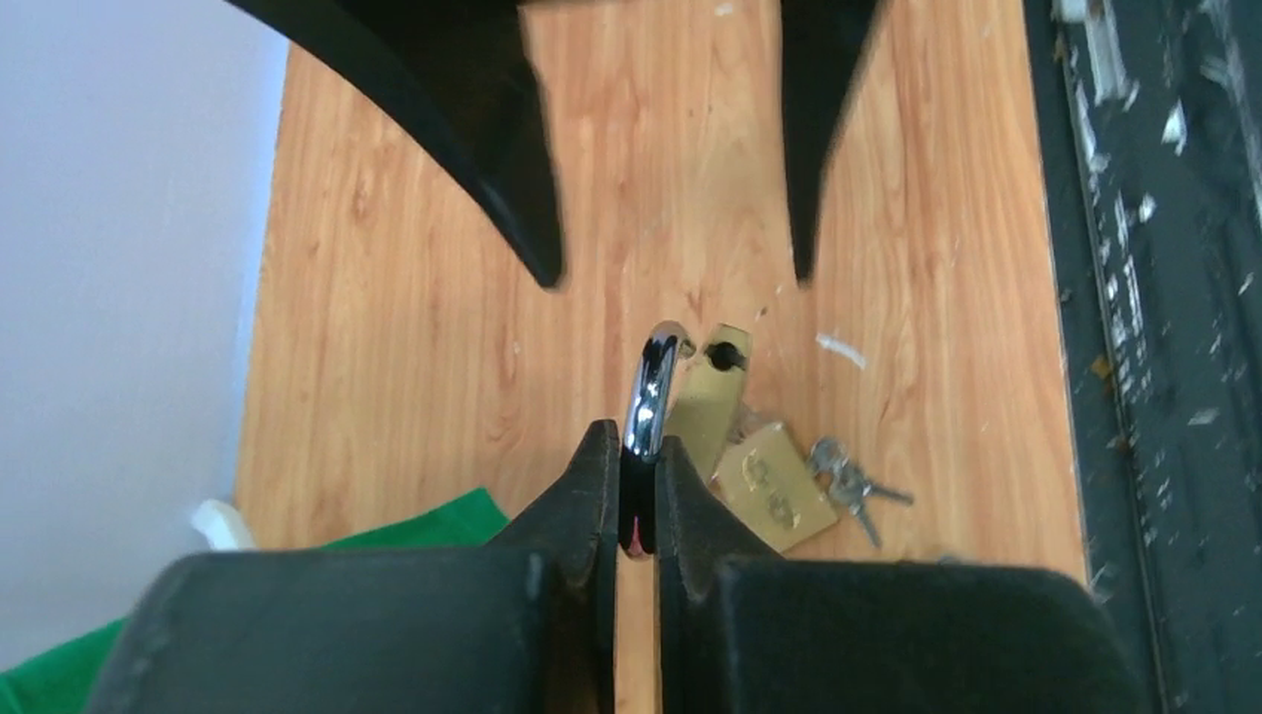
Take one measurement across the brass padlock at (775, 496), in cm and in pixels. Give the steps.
Real size ≈ 6.5 cm
Edge pixels: (741, 442), (803, 541)
Apparent size = √((803 − 741)² + (541 − 442)²) = 117 px
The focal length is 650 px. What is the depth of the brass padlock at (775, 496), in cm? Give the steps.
Distance = focal length × real size / apparent size = 650 × 6.5 / 117 = 36.1 cm
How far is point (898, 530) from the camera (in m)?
0.344
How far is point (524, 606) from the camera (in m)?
0.040
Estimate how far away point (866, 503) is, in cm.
35.4
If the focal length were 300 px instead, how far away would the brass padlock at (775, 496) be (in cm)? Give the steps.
Distance = focal length × real size / apparent size = 300 × 6.5 / 117 = 16.7 cm
